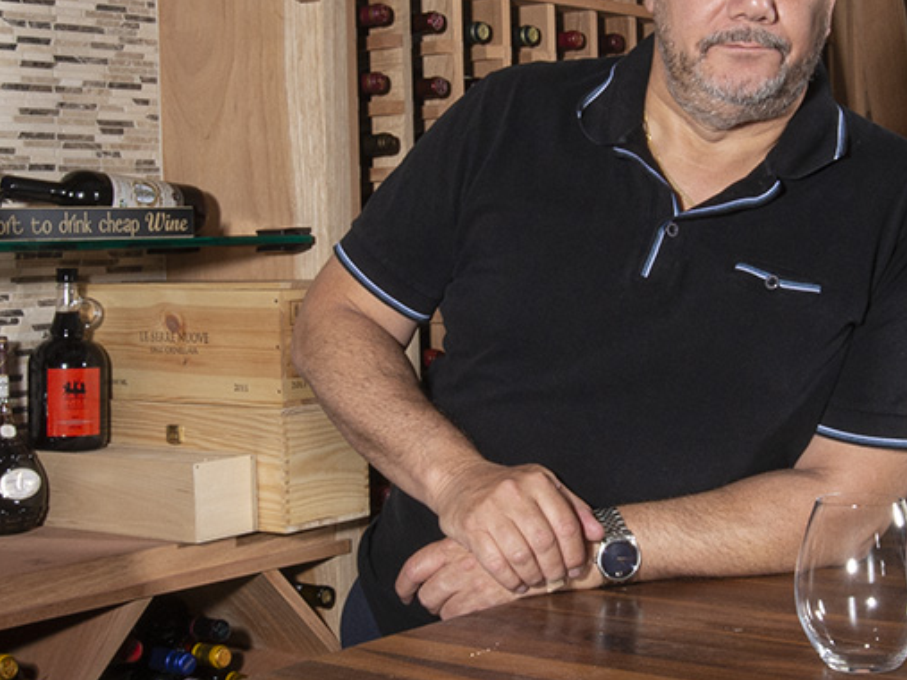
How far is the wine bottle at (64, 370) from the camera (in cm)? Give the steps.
Edge pixels: (70, 267), (69, 450)
Real size ≈ 27.3 cm
Size in pixels = √((70 - 69)² + (450 - 267)²) = 183 px
Focal length ≈ 1580 px
Distance = focal length × real size / size in pixels = 1580 × 27.3 / 183 = 235.7 cm
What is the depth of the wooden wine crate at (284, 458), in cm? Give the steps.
Edge pixels: (115, 444), (353, 450)
Real size ≈ 34.5 cm
Size in pixels = √((353 - 115)² + (450 - 444)²) = 238 px
Distance = focal length × real size / size in pixels = 1580 × 34.5 / 238 = 229.0 cm
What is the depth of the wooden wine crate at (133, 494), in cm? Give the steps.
Edge pixels: (48, 489), (256, 500)
Real size ≈ 29.5 cm
Size in pixels = √((256 - 48)² + (500 - 489)²) = 208 px
Distance = focal length × real size / size in pixels = 1580 × 29.5 / 208 = 224.1 cm
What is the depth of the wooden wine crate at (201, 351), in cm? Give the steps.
Edge pixels: (93, 337), (291, 334)
Real size ≈ 29.3 cm
Size in pixels = √((291 - 93)² + (337 - 334)²) = 198 px
Distance = focal length × real size / size in pixels = 1580 × 29.3 / 198 = 233.8 cm
